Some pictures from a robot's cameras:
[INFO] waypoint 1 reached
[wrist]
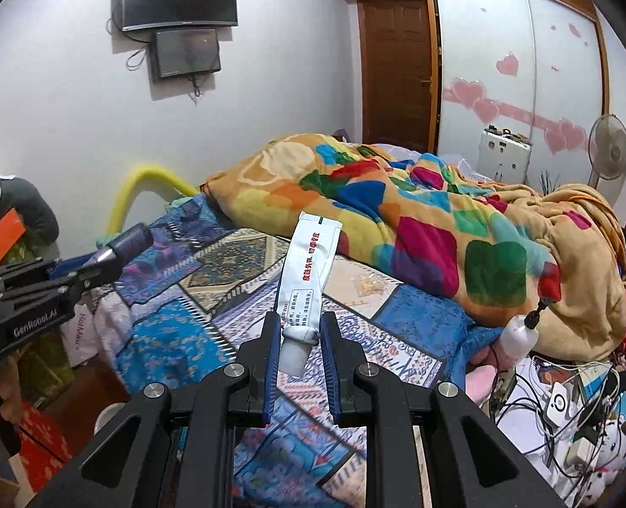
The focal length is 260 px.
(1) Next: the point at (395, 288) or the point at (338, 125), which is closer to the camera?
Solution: The point at (395, 288)
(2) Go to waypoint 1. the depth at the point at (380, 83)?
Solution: 2274 mm
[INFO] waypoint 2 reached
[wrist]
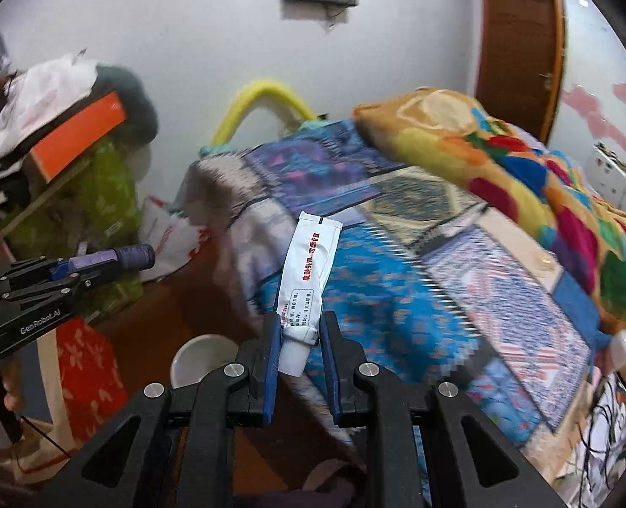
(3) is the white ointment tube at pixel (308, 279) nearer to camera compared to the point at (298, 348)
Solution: No
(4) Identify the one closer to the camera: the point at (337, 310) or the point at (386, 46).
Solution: The point at (337, 310)
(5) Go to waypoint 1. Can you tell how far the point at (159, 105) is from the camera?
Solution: 996 mm
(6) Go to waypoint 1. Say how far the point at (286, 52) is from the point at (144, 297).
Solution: 1949 mm
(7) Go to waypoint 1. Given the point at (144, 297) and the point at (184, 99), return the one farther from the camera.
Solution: The point at (184, 99)
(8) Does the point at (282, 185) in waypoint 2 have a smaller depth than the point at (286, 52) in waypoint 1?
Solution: Yes
